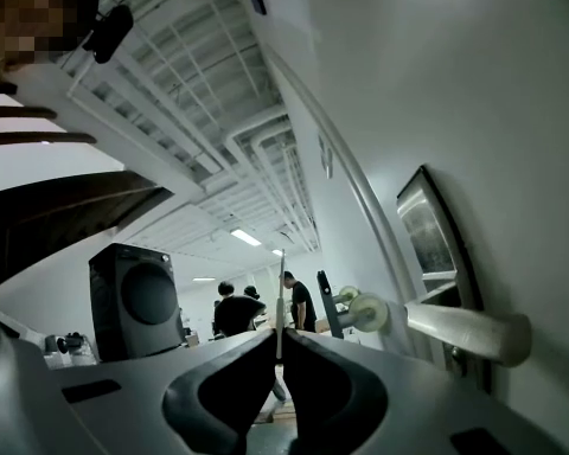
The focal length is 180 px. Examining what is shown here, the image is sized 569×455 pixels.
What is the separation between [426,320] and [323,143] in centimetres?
58.2

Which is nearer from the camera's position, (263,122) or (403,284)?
(403,284)

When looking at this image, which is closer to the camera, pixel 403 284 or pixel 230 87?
pixel 403 284

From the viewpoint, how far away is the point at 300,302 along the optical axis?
85.09 inches

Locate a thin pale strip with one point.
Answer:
(280, 300)

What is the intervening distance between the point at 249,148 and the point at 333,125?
1338 millimetres

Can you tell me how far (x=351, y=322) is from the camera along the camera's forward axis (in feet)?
1.543

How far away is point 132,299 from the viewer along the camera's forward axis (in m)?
0.965

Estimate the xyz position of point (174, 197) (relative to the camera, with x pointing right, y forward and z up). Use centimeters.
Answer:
(-120.8, 179.7, 34.9)

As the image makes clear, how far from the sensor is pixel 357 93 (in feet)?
0.661

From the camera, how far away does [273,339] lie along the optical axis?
97 millimetres

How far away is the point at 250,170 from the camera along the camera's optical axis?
167.7 cm

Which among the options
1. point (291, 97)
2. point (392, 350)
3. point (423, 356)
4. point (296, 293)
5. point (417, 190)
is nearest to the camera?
point (417, 190)

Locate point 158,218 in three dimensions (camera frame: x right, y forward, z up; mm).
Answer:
(-1611, 2016, 135)

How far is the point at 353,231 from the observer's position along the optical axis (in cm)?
64.6

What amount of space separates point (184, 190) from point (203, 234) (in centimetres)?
138.1

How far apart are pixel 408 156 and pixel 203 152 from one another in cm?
157.5

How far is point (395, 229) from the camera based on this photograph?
24.9 centimetres
